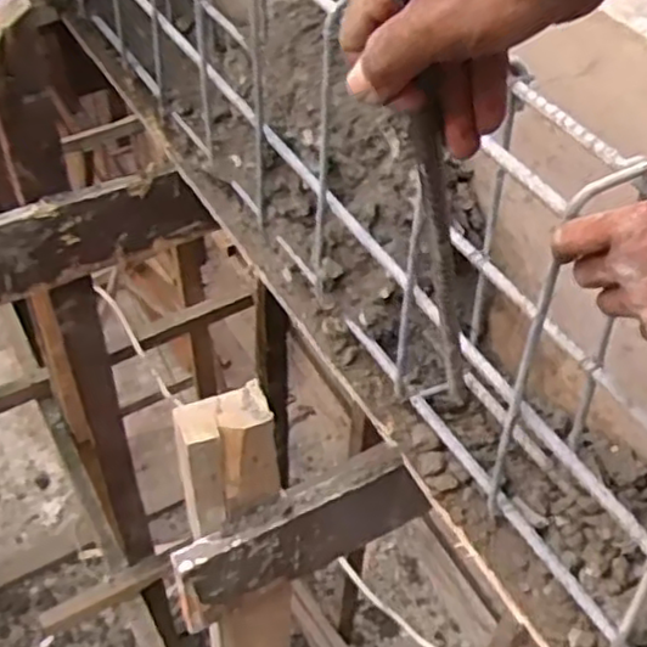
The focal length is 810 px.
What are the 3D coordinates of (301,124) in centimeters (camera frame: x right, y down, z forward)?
(-2.4, -20.7, 84.5)

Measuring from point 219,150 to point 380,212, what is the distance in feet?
0.964

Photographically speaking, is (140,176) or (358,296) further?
(140,176)

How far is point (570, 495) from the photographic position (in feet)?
2.400

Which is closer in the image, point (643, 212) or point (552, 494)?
point (643, 212)

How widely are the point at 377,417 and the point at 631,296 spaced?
0.401m

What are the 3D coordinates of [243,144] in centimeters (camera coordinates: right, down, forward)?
(-9.7, -21.9, 98.5)

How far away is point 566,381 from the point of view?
78.8 centimetres

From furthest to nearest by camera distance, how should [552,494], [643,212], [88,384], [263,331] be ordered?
1. [263,331]
2. [88,384]
3. [552,494]
4. [643,212]

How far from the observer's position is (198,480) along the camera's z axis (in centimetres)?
69.4

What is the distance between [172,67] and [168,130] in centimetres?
11.9

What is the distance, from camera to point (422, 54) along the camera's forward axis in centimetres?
31.3

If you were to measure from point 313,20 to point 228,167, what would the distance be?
0.748 ft

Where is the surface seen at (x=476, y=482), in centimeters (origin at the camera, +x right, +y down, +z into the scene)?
(14.3, 14.8, 76.6)

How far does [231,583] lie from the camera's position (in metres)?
0.800

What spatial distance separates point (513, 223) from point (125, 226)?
23.10 inches

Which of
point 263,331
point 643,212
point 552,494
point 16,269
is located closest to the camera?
point 643,212

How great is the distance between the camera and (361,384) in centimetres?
86.1

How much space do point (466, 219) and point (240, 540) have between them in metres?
0.374

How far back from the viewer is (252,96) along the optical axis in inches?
36.47

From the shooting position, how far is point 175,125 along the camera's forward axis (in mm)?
1084

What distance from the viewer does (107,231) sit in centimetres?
112.4

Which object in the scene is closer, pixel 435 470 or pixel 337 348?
pixel 435 470
